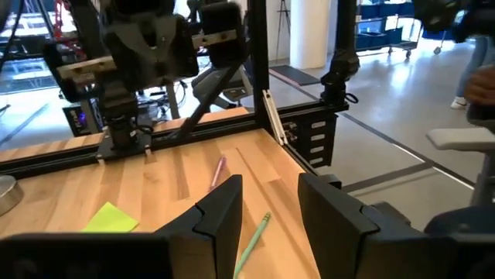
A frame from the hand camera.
Judging sizes from this photo as if everything were the same distance away, would you overestimate or underestimate the size of the teal pen located at column 244, row 256 relative to the pink pen located at column 220, row 166?
Answer:
Overestimate
If both were the same real size, which would look smaller in the photo: the teal pen located at column 244, row 256 or the pink pen located at column 220, row 166?
Answer:
The pink pen
